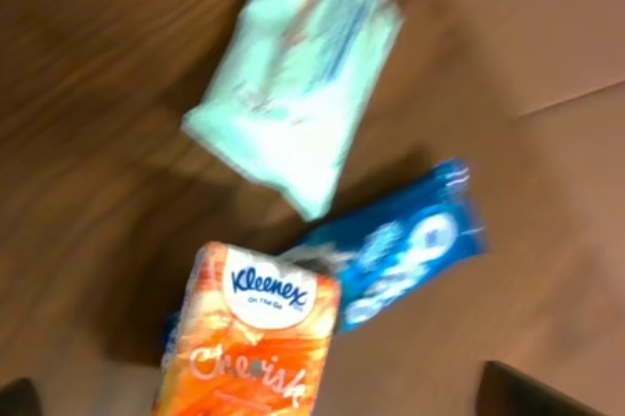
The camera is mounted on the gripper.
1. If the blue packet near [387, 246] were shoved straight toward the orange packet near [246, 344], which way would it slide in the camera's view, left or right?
left
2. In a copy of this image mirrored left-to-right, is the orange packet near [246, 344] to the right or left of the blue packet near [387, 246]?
right
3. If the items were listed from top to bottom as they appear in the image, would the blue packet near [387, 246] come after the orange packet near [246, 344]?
no
